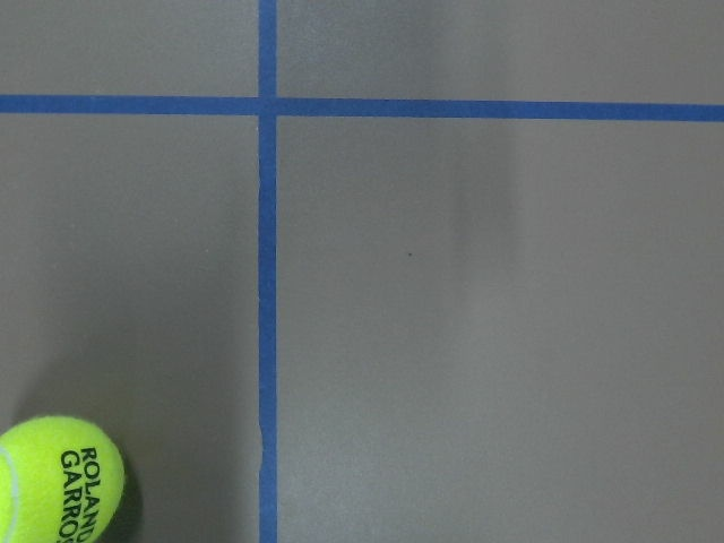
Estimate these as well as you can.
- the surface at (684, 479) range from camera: 320 mm
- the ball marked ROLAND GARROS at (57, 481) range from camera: 239 mm
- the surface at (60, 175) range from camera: 292 mm
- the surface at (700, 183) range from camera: 315 mm
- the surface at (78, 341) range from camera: 296 mm
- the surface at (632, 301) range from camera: 315 mm
